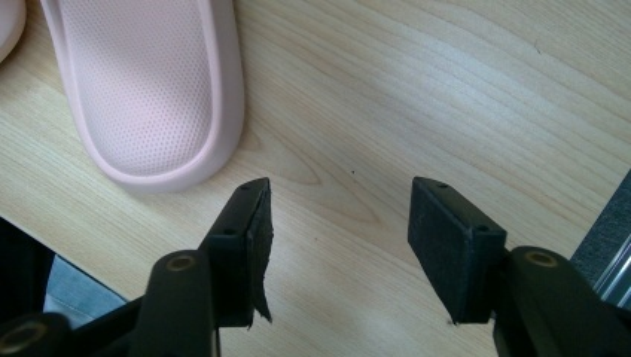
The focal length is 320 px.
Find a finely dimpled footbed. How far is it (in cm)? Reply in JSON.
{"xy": [133, 49], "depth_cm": 15.8}
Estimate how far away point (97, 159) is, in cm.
16.4
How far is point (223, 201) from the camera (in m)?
0.187
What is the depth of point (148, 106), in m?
0.155
